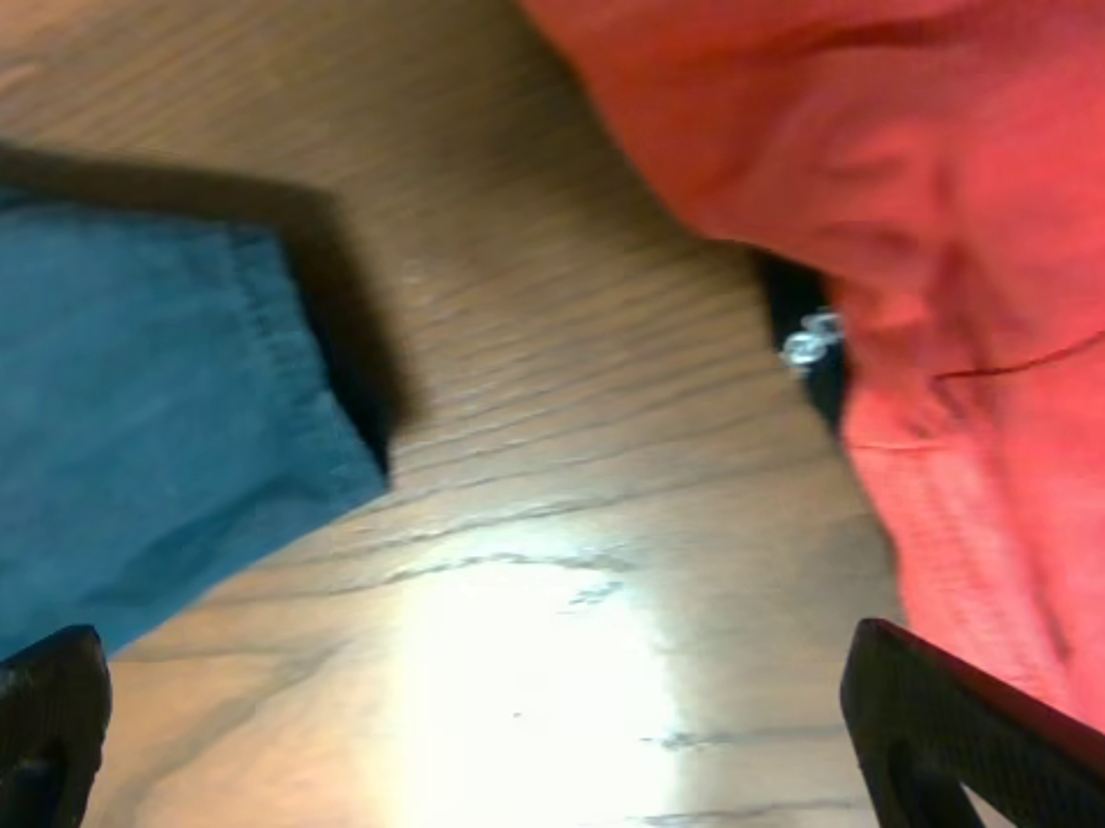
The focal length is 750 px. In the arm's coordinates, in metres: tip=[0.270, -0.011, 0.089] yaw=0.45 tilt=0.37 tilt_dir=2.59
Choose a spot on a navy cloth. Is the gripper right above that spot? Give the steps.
Navy cloth: at (49, 433)
Spot straight below the gripper: (550, 500)
Gap right in the picture ≈ -0.146 m
Gap up in the picture ≈ 0.012 m
Picture right, in the arm's axes = (cos(yaw), sin(yaw)) = (cos(0.45), sin(0.45)) = (0.900, 0.435)
Picture up, in the arm's axes = (-sin(yaw), cos(yaw)) = (-0.435, 0.900)
Move = gap right × picture right + gap up × picture up = -0.146 × (0.900, 0.435) + 0.012 × (-0.435, 0.900) = (-0.137, -0.053) m
Target = tip + move = (0.270, -0.011) + (-0.137, -0.053) = (0.133, -0.064) m
Distance to move = √((-0.137)² + (-0.053)²) = 0.147 m
Lined up (within 0.02 m)? 0.147 ≥ 0.02, so no
